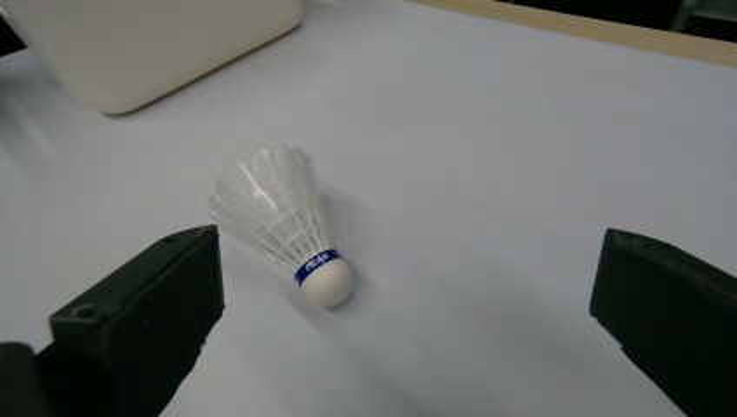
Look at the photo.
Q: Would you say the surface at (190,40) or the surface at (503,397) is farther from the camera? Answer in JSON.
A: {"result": "surface at (190,40)"}
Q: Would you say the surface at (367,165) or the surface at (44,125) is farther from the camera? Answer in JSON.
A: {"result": "surface at (44,125)"}
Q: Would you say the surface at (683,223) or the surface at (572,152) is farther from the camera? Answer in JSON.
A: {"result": "surface at (572,152)"}
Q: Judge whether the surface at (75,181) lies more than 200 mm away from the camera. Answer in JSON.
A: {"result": true}
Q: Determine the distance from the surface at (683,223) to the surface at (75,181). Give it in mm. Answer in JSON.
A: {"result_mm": 400}
